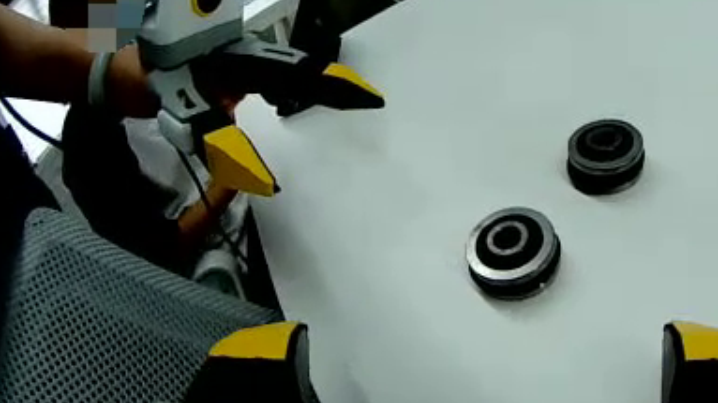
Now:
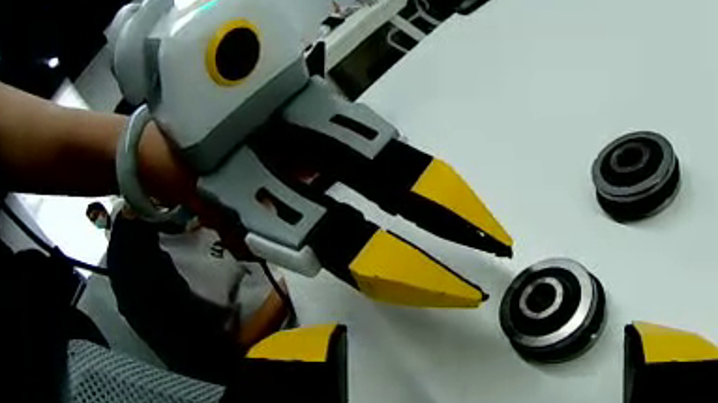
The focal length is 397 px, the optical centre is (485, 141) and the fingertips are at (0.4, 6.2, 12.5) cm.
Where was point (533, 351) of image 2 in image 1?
[491, 283]
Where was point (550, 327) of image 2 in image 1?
[510, 264]
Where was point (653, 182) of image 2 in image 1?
[621, 164]
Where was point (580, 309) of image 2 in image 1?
[539, 255]
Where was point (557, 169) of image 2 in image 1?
[530, 136]
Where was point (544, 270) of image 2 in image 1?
[514, 216]
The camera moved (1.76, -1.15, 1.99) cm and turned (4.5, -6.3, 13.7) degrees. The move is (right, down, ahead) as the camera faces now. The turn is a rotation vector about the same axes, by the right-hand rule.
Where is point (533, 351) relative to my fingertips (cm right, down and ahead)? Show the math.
Same point in image 1: (491, 283)
Lens distortion: large, but it mostly cancels out here
Without the rotation = (491, 283) rotated by (-4.5, 6.3, -13.7) degrees = (574, 310)
Shift in x = 574 − 533 = 41 px
Pixels from centre = 574 − 485 = 89 px
Depth = (focal length × move right − pixels from centre × move ahead) / shift = (397 × 1.76 − 89 × 1.99) / 41 = (698.72 − 177.11) / 41 = 521.61 / 41 = 12.7 cm
Right of the camera ≈ 1.7 cm
Down from the camera ≈ 7.5 cm
From the fingertips = (right, down, depth) − fingertips = (1.7, 7.5, 12.7) − (0.4, 6.2, 12.5) = (1.3, 1.3, 0.2) cm
Between the fingers? maybe
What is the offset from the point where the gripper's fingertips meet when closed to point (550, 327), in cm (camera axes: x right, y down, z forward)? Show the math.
Same point in image 1: (510, 264)
Lens distortion: too large to triangulate
Estimated depth ≈ 13.4 cm
Right of the camera ≈ 2.4 cm
Down from the camera ≈ 6.9 cm
From the fingertips = (right, down, depth) − fingertips = (2.4, 6.9, 13.4) − (0.4, 6.2, 12.5) = (2.0, 0.7, 0.9) cm
Between the fingers? maybe
